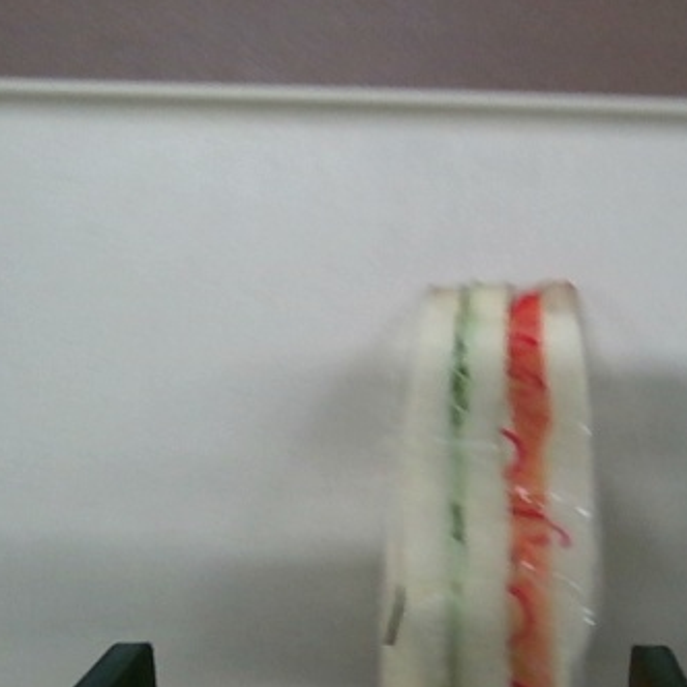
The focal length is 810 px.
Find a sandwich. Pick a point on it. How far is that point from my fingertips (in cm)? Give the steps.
Where the fingertips would meet: at (399, 657), depth ≈ 16.3 cm
Sandwich: at (491, 555), depth ≈ 20.3 cm
Forward = object depth - fingertip depth = 20.3 - 16.3 = 4.0 cm
Right of the fingertips ≈ 2.0 cm
Down from the fingertips ≈ -1.3 cm
Distance = √(forward² + right² + down²) = √(4.0² + 2.0² + (-1.3)²) = 4.7 cm
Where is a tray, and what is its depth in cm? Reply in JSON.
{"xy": [104, 369], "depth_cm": 26.1}
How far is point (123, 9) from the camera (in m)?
0.239
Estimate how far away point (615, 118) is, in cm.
24.6
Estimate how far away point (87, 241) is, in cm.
25.2
